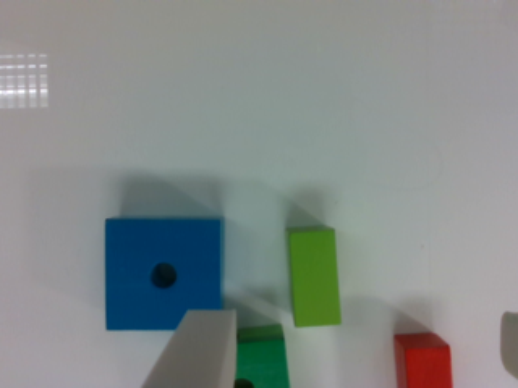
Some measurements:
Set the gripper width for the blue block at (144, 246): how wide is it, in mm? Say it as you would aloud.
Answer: Seventy millimetres
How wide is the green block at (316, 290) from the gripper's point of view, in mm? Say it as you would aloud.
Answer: Twenty-eight millimetres
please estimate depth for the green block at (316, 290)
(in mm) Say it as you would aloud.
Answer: Three hundred five millimetres
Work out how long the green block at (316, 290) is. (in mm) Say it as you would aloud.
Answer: Sixty millimetres
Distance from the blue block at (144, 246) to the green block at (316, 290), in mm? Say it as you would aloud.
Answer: One hundred eight millimetres
